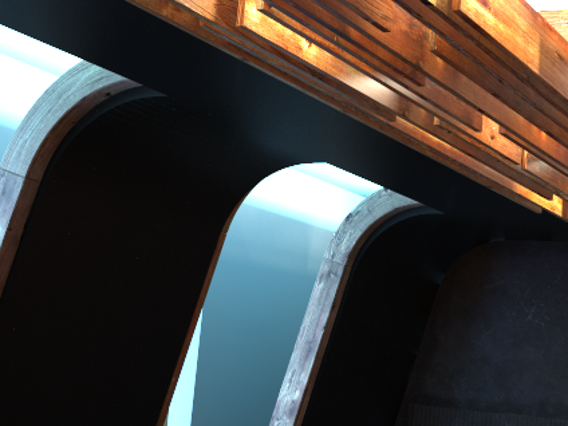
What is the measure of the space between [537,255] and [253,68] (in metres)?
5.21

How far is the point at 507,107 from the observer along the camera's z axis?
15.0 feet

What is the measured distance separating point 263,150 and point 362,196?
497cm

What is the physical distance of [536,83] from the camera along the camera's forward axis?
3.98 metres

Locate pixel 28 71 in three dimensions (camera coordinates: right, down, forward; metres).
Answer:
(-1.55, -0.86, 7.06)

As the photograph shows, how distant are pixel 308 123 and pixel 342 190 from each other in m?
5.31

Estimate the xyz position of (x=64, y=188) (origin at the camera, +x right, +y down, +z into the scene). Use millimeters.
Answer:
(-1034, -120, 5536)

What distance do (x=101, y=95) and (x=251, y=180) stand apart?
4.96 ft

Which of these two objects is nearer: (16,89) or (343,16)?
(343,16)

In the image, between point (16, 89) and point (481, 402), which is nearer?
point (16, 89)

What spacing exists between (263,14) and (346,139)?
241 centimetres

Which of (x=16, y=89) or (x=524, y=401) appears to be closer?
(x=16, y=89)

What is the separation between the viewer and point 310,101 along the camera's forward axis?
5003 millimetres

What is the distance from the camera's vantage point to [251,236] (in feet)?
30.8

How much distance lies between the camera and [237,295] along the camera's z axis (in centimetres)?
922

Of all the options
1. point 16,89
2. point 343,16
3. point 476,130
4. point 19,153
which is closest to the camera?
point 343,16

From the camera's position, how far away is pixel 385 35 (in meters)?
3.58

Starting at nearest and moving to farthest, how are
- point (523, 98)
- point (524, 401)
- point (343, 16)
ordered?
point (343, 16) → point (523, 98) → point (524, 401)

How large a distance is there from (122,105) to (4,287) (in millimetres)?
1004

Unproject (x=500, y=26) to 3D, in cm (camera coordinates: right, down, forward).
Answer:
(64, -56, 347)

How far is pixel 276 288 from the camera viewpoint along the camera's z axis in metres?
9.75

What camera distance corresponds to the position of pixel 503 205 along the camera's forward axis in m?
7.41

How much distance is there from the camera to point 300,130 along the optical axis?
5.65 m
